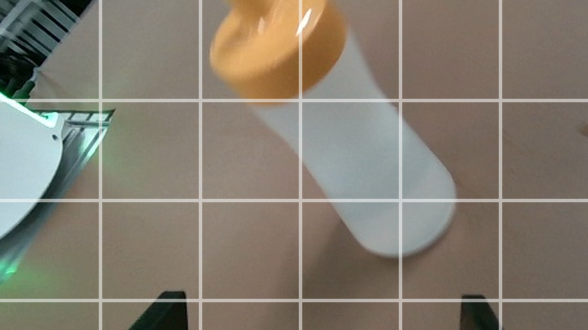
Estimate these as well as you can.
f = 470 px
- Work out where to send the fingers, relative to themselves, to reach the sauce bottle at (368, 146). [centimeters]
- The three-part move needed to put the fingertips on the sauce bottle at (368, 146) is 1.5cm to the right, 5.2cm up and 2.7cm forward.
